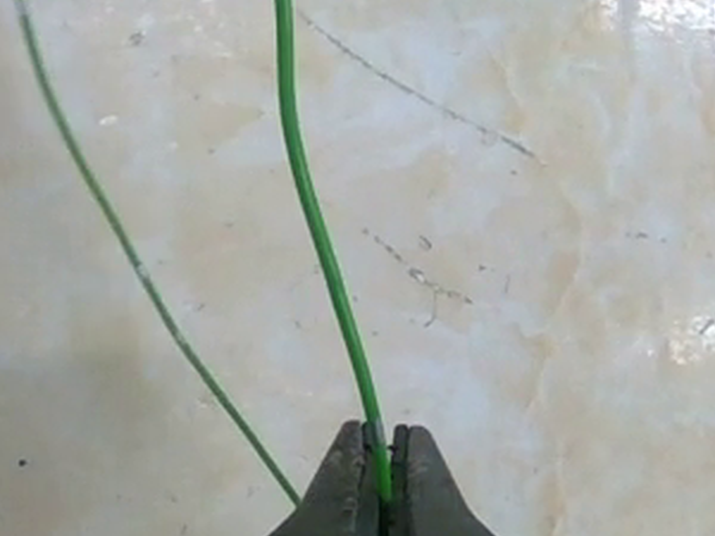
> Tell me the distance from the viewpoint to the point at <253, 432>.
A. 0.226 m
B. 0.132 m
A
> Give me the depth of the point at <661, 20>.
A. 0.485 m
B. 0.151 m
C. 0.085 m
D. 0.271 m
D
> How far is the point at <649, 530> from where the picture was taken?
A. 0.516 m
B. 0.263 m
B
